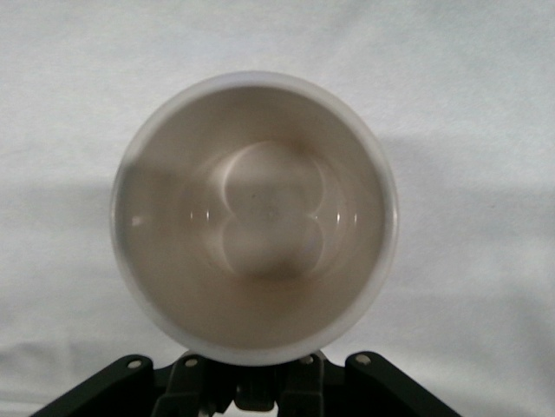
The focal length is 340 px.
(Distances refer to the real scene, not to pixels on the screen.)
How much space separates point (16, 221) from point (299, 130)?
0.186 metres

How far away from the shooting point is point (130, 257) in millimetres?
127

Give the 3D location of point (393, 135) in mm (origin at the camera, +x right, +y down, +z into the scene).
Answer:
(63, -42, 187)

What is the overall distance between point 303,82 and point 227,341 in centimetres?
13.1

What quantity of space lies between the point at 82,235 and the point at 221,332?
13.5 cm

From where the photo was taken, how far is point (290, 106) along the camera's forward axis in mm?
157

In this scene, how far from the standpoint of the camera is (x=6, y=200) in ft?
0.684

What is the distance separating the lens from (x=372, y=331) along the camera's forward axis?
19.5 centimetres

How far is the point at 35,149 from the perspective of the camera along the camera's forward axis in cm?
20.5

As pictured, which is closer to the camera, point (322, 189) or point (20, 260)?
point (322, 189)

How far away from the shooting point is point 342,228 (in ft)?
0.607

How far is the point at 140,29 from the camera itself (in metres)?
0.193

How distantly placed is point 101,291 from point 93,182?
68 mm

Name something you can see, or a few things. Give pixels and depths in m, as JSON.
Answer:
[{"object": "white mug", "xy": [256, 218], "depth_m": 0.185}]

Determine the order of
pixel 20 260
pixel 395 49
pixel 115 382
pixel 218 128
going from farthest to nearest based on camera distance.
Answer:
pixel 20 260, pixel 395 49, pixel 218 128, pixel 115 382

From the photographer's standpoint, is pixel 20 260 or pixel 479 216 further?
pixel 20 260

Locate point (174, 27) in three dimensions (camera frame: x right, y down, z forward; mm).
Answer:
(-60, -105, 192)

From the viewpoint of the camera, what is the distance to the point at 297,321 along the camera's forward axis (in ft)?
0.470
